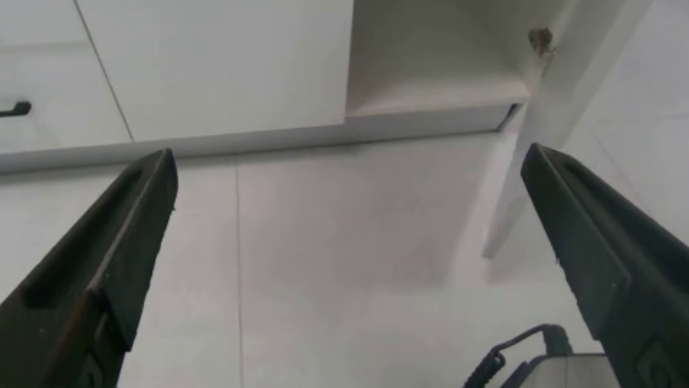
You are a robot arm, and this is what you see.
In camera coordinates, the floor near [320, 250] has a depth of 84.3 cm.
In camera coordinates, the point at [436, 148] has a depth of 101.5 cm.
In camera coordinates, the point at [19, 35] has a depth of 63.6 cm.
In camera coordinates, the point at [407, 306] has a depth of 79.0 cm.
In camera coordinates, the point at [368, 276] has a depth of 81.8 cm.
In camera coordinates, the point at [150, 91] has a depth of 74.9 cm.
